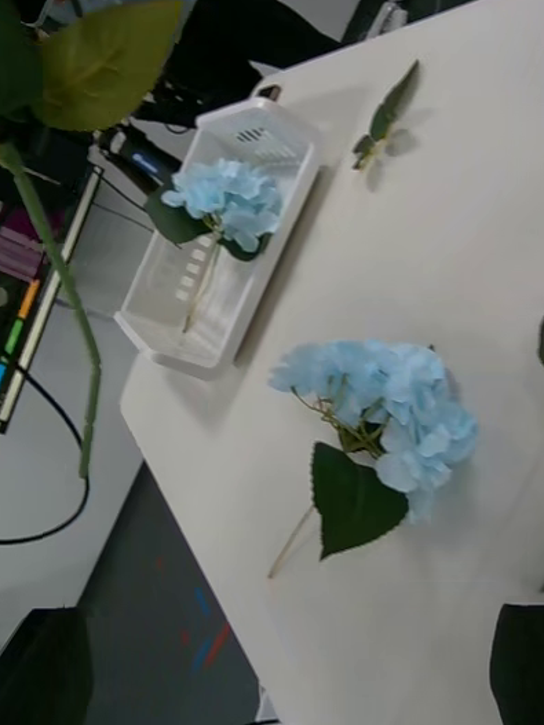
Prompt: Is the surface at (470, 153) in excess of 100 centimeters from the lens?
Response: No

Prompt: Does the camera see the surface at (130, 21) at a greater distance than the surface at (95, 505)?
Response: No

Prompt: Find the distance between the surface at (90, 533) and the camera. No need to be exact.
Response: About 283 centimeters.

